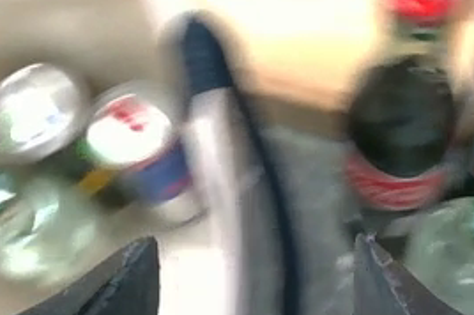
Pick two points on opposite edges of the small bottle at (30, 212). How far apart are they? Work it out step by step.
True span: about 6.1 cm
Edges: (18, 280), (37, 175)
Apparent span = sqrt((37 - 18)^2 + (280 - 175)^2) = 107 px
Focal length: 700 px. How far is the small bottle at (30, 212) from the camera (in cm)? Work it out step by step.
Depth = focal length * true span / apparent span = 700 * 6.1 / 107 = 39.9 cm
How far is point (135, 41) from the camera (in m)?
0.40
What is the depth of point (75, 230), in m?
0.40
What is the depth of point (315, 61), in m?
0.55
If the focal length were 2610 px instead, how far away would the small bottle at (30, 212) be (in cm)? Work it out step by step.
Depth = focal length * true span / apparent span = 2610 * 6.1 / 107 = 148.8 cm
